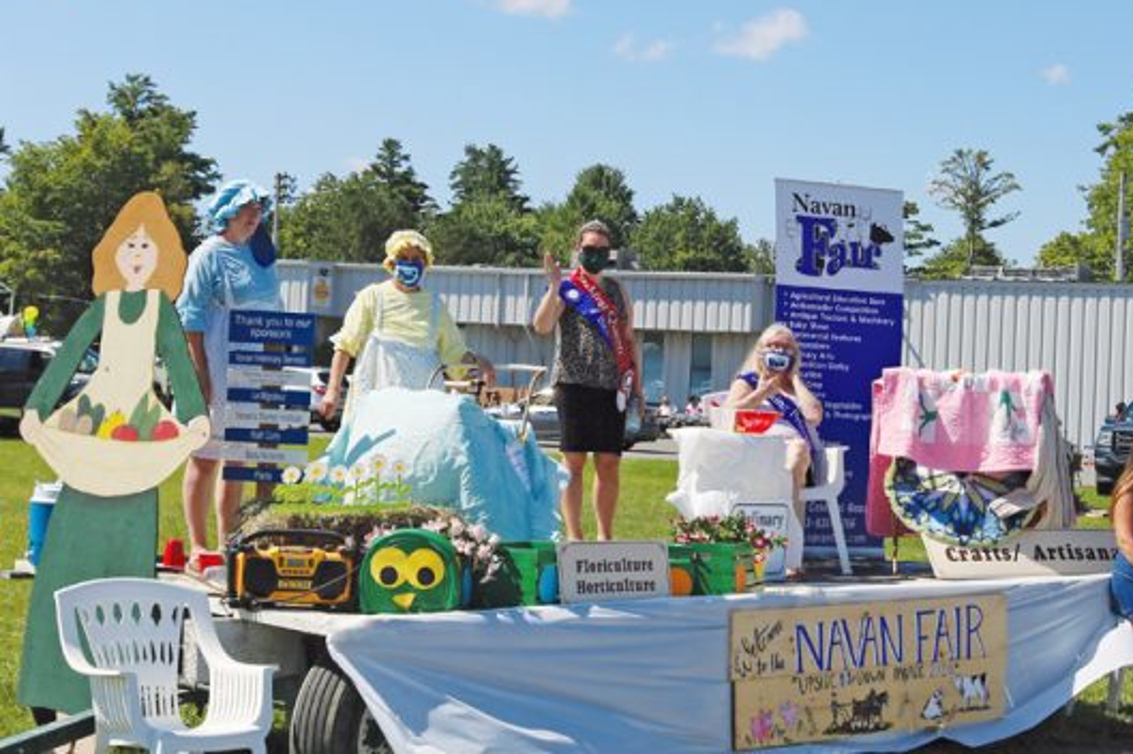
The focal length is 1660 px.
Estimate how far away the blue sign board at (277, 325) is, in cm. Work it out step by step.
Opposite edges: (228, 325), (315, 330)
True size: about 38.4 cm
Size in the image = sqrt((315 - 228)^2 + (330 - 325)^2) = 87 px
Depth = focal length * true size / size in the image = 1660 * 38.4 / 87 = 732.7 cm
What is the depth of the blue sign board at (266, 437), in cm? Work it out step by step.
Opposite edges: (224, 436), (308, 436)
True size: about 37.6 cm
Size in the image = 308 - 224 = 84 px
Depth = focal length * true size / size in the image = 1660 * 37.6 / 84 = 743.0 cm
